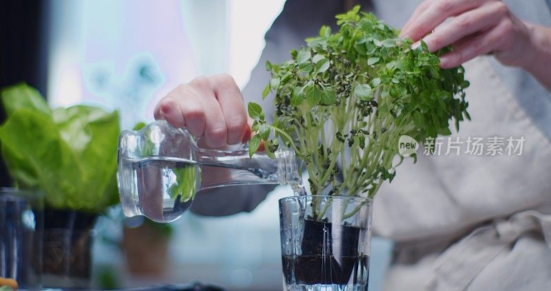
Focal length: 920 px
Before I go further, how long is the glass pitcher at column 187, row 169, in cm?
17.0

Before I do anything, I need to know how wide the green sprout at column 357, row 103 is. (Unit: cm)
21.0

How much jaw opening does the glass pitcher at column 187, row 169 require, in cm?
7.5

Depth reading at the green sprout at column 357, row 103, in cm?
85.1

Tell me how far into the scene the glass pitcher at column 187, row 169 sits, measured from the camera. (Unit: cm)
88.1

